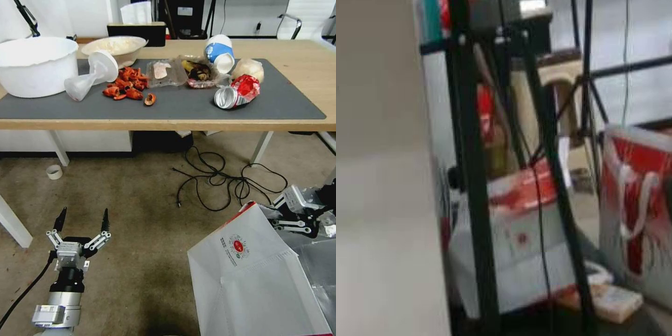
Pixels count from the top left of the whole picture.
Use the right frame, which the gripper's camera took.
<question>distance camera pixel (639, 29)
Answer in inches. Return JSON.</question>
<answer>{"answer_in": 120.5}</answer>
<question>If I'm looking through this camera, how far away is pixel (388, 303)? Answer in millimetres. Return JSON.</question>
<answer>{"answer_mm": 898}</answer>
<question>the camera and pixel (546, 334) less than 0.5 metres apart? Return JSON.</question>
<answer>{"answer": false}</answer>
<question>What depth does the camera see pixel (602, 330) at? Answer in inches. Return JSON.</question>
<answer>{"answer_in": 43.0}</answer>
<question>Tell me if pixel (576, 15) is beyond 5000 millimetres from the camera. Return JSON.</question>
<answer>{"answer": false}</answer>
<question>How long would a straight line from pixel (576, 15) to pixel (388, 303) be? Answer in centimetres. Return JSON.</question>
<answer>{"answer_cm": 208.6}</answer>
